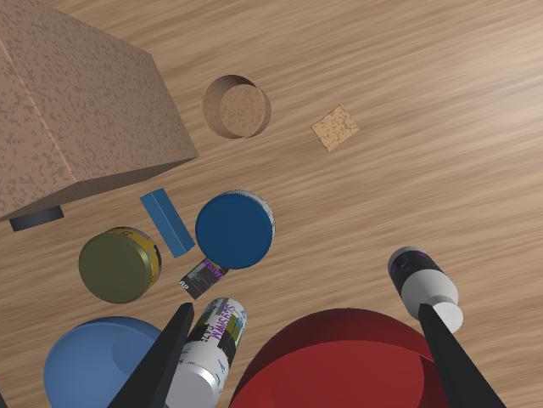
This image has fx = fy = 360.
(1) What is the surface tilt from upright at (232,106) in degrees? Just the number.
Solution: 90
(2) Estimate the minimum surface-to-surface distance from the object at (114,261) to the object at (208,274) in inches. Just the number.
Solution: 1.1
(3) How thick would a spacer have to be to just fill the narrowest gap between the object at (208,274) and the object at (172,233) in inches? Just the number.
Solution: 0.8
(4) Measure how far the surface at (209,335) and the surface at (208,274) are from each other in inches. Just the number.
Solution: 3.0
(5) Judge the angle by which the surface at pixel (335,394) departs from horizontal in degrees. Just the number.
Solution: 0
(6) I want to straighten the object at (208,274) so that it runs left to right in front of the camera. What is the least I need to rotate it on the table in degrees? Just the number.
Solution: 42
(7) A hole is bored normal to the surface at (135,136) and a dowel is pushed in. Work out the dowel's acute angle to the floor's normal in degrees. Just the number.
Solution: 90
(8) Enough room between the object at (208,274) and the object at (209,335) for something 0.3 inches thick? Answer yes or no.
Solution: Yes
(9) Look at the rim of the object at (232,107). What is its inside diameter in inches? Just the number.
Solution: 2.3
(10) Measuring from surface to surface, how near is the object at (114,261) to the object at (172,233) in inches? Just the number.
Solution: 1.0
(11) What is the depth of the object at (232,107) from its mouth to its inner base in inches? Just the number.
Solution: 2.1
